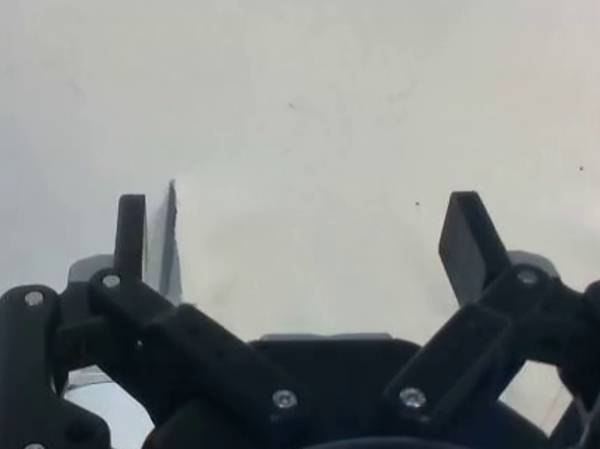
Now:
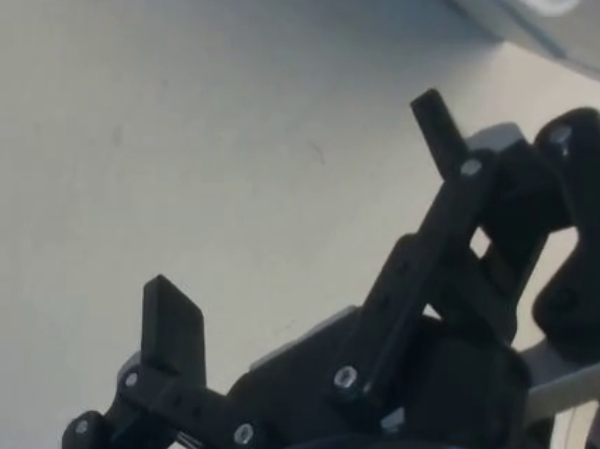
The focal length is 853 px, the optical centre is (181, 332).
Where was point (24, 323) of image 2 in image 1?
[132, 79]
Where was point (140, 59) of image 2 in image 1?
out of view
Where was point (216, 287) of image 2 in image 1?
[332, 49]
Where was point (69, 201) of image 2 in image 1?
out of view
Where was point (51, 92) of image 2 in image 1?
out of view
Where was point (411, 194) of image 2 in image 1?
out of view
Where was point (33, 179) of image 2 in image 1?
out of view
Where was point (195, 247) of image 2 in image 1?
[316, 3]
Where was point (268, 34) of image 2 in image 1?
out of view
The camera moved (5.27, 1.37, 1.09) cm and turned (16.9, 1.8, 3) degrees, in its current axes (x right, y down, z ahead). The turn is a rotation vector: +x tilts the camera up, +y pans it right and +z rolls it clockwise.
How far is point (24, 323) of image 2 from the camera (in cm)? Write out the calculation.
Match in image 1: (132, 79)
Lens distortion: small
Corrected for the turn = (132, 79) rotated by (-16.9, -1.8, -3) degrees = (101, 341)
Disparity in x = 101 - 24 = 77 px
Pixels from centre = 101 - 181 = -80 px
Depth = (focal length * move right - pixels from centre * move ahead) / disparity = (853 * 5.27 - (-80) * 1.09) / 77 = (4495.31 - (-87.2)) / 77 = 4582.51 / 77 = 59.5 cm
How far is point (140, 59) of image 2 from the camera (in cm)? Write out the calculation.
Match in image 1: out of view, so can't triangulate
Depth by eye: about 52.5 cm
